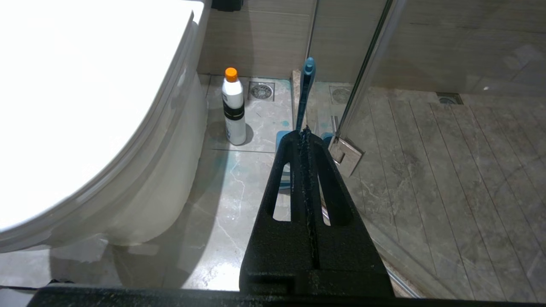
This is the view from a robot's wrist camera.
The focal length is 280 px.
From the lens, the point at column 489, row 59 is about 25.5 centimetres away.
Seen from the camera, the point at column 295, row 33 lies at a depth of 88.7 centimetres.
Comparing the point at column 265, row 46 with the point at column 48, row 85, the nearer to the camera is the point at column 48, row 85.
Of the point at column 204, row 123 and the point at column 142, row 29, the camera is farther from the point at column 204, row 123.
